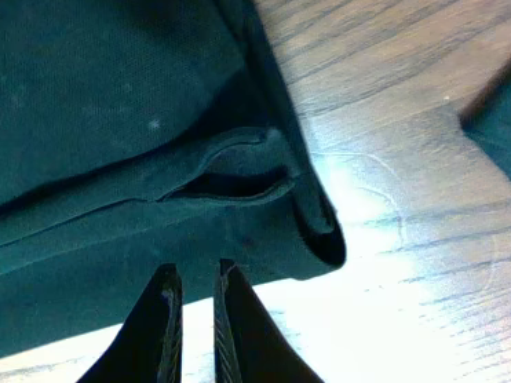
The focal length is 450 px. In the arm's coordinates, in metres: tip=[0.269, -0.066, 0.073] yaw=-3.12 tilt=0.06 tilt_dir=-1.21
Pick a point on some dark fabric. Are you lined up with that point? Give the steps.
Dark fabric: pixel (55, 148)
Spot straight below the gripper: (199, 150)
Gap right in the picture ≈ -0.055 m
Gap up in the picture ≈ -0.002 m
Picture right, in the arm's axes = (cos(yaw), sin(yaw)) = (cos(-3.12), sin(-3.12)) = (-1.000, -0.022)
Picture up, in the arm's axes = (-sin(yaw), cos(yaw)) = (0.022, -1.000)
Move = gap right · picture right + gap up · picture up = -0.055 · (-1.000, -0.022) + (-0.002) · (0.022, -1.000) = (0.055, 0.003) m
Target = tip + move = (0.269, -0.066) + (0.055, 0.003) = (0.324, -0.063) m
Distance to move = √(0.055² + 0.003²) = 0.055 m
Lined up (within 0.02 m)? 0.055 ≥ 0.02, so no
